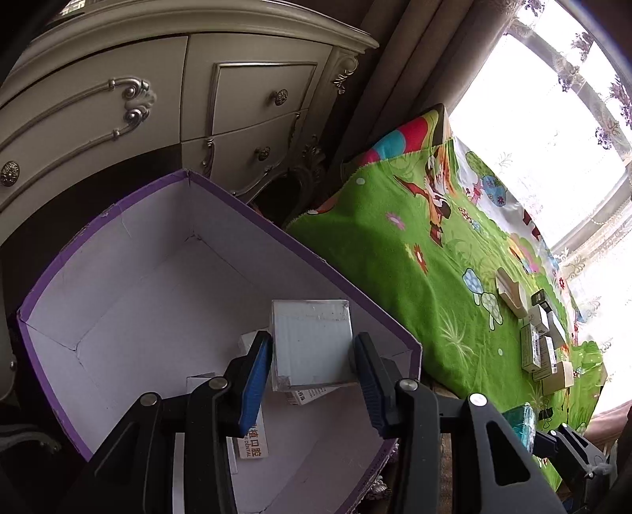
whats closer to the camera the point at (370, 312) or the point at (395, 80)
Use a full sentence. Out of the point at (370, 312) and the point at (395, 80), closest to the camera is the point at (370, 312).
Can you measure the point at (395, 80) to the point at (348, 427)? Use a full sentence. From the point at (395, 80) to the point at (348, 427) it is 580 millimeters.
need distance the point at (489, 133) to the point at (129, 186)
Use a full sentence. The point at (489, 133) and the point at (129, 186) sit about 829 millimeters from each other.
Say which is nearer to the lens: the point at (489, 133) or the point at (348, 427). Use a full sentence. When the point at (489, 133) and the point at (348, 427) are compared by distance to the camera, the closer is the point at (348, 427).
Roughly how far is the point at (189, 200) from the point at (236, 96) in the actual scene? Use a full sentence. The vector from the point at (189, 200) to the point at (236, 96) has a length of 152 millimeters.
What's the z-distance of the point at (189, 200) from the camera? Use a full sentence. The image puts the point at (189, 200) at a depth of 246 millimeters.
